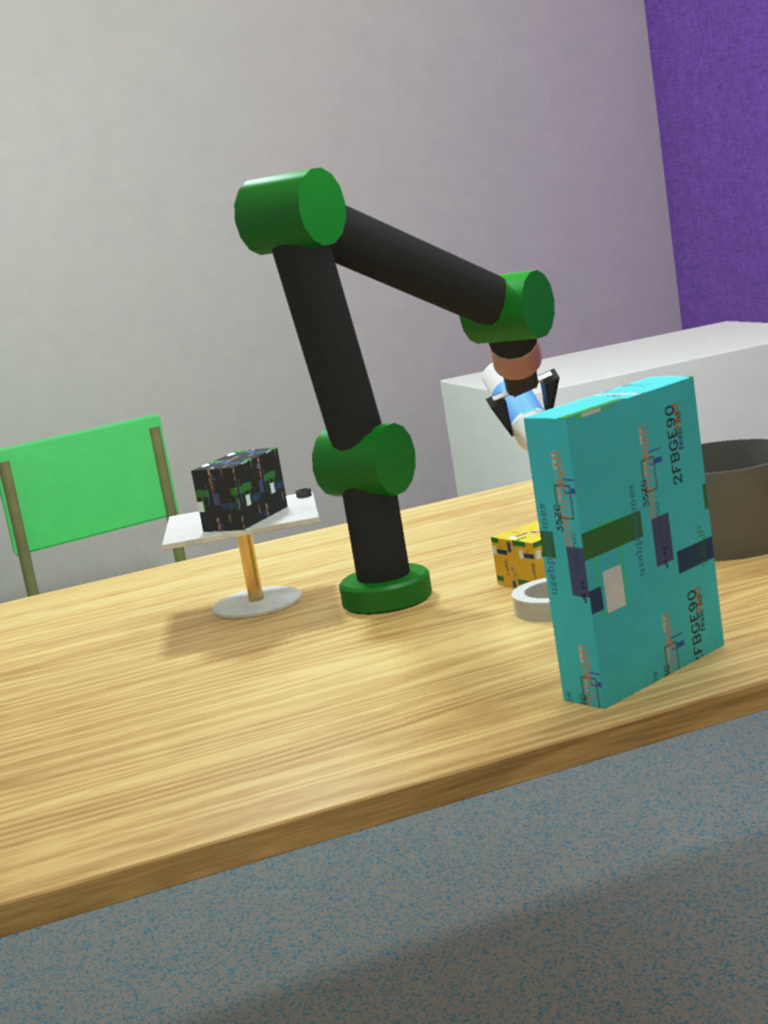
The point at (185, 809) has a depth from the camera of 1.27 metres.
The 3D distance between the box located at (239, 489) and the point at (185, 809) comes to 0.61 metres.
From the point at (242, 665) to the point at (643, 931) it is 1.07 metres.
The distance from the camera to the box located at (239, 489) is 1.79 metres.
Between the point at (643, 931) and the point at (242, 665), the one more in the foreground is the point at (242, 665).
